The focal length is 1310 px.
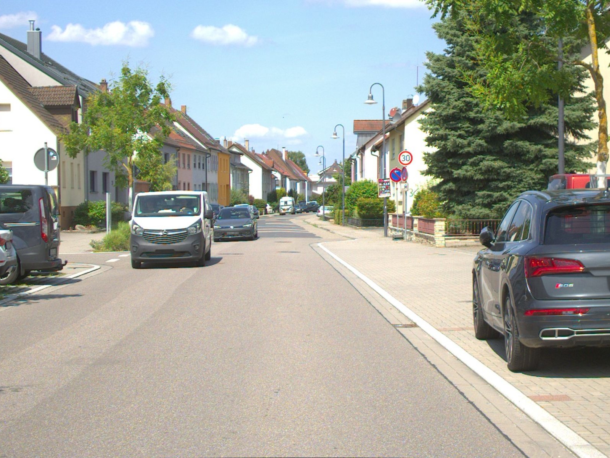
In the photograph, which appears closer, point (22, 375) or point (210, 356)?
point (22, 375)

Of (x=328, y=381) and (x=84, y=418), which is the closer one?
(x=84, y=418)

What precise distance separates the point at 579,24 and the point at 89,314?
7.93 meters

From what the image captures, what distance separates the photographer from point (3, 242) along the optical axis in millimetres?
22899

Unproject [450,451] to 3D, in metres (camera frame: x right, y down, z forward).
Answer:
(0.91, 1.37, 8.11)

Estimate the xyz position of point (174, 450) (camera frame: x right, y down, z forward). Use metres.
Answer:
(-0.82, 1.38, 8.20)

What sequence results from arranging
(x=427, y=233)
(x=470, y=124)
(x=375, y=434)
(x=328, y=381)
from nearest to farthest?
(x=375, y=434) → (x=328, y=381) → (x=470, y=124) → (x=427, y=233)

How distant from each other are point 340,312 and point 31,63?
61109 mm

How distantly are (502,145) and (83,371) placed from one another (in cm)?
3452

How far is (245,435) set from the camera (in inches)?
342

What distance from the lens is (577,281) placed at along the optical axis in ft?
36.2

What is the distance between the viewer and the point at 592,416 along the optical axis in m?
9.47

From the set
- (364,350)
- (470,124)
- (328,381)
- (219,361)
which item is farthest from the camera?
(470,124)

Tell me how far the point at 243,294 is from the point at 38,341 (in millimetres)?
7625

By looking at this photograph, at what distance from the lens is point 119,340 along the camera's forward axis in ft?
48.6

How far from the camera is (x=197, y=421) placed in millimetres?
9220

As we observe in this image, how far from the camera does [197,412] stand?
378 inches

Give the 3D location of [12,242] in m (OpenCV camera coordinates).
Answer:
(-5.18, 0.25, 23.11)

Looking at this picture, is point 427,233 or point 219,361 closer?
point 219,361

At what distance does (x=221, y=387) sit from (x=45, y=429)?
239 centimetres

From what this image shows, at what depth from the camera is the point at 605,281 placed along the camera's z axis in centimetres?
1087

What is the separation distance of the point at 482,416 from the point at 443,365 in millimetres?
2988

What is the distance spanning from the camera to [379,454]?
8.06 meters
